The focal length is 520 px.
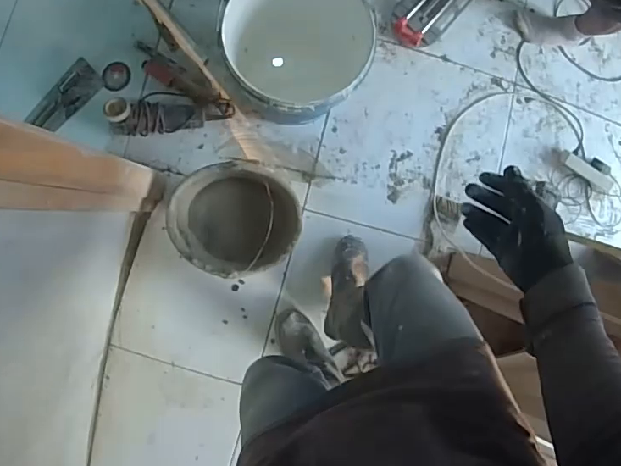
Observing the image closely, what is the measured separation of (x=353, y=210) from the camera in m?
1.358

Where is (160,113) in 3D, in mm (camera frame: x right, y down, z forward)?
(-379, -298, 1256)

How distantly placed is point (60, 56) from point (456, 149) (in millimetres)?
1130

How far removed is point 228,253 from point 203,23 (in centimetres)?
62.0

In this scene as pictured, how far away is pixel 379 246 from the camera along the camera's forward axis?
1.334 metres

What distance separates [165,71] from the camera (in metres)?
1.298

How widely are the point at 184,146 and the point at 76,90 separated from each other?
1.128 feet

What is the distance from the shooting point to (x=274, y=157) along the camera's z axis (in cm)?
132.3

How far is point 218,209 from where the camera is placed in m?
1.210

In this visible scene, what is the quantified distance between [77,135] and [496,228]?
3.770 ft

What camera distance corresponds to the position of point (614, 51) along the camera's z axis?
141.3 centimetres

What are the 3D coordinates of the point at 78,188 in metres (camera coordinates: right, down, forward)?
(-0.355, -0.063, 0.743)

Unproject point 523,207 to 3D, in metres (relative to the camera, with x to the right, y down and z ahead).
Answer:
(0.236, -0.024, 0.546)

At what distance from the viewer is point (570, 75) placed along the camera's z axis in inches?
54.47

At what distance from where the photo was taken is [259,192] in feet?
3.962

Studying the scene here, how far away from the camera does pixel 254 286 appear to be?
1355 millimetres
